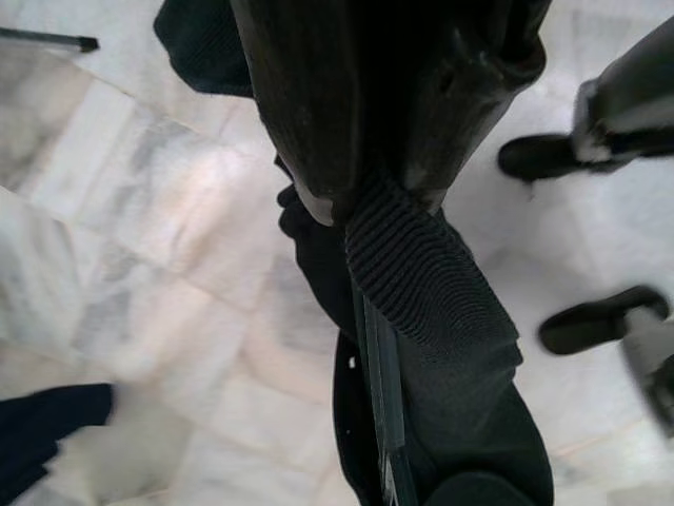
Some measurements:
Q: How far back from the lens is the spot at (66, 253)? Answer in m.
A: 0.922 m
Q: Kindly provide the distance between the spot at (105, 473) and the spot at (66, 253). Answer in m.
A: 0.506 m
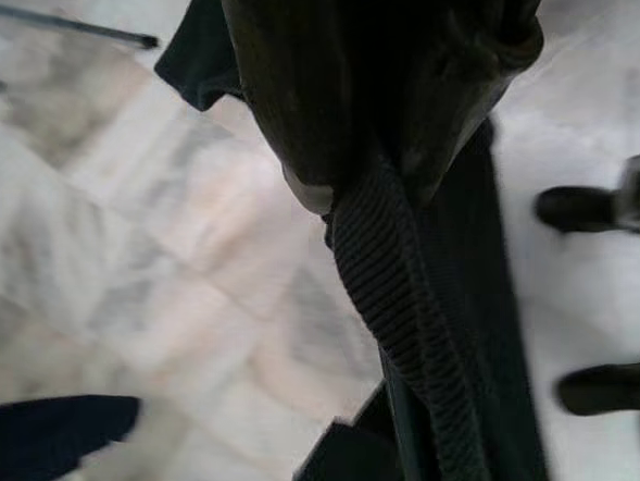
Q: How far back from the lens is the spot at (78, 82)? Answer in m.
A: 0.990 m
Q: Kindly provide the distance between the spot at (61, 357) and the spot at (132, 286). Answer in m.
A: 0.265 m
